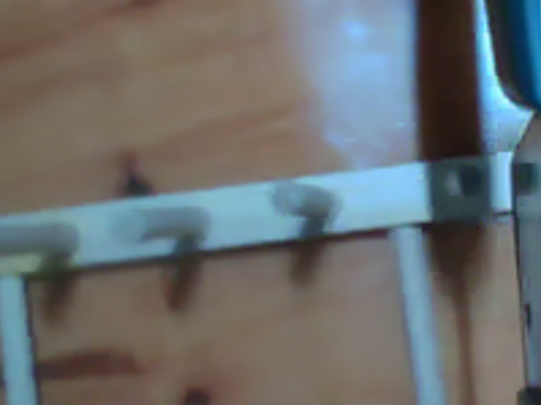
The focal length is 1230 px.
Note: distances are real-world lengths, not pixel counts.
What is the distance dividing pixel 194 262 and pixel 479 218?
96 millimetres

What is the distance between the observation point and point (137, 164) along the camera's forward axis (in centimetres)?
41.9

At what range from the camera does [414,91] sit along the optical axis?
1.341ft

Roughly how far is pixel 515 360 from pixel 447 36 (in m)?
0.110

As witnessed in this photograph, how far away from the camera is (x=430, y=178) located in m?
0.392

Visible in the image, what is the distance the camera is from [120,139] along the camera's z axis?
1.378 feet

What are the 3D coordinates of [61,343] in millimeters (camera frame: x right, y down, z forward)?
(-69, 47, 419)

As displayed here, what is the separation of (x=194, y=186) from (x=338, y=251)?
5.3 centimetres

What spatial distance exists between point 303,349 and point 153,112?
0.094 m

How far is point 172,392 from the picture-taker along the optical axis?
1.359 ft

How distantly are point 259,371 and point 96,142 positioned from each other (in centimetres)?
9.4

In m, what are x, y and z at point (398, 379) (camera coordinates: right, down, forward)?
(0.042, 0.058, 0.405)

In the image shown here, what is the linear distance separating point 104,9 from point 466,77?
0.126 meters

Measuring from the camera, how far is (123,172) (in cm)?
41.9

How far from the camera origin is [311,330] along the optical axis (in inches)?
16.14

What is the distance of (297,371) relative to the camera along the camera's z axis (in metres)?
0.410

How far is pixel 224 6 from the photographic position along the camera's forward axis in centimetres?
41.8

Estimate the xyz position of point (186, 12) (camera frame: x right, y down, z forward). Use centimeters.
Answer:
(-2.9, -6.5, 41.9)
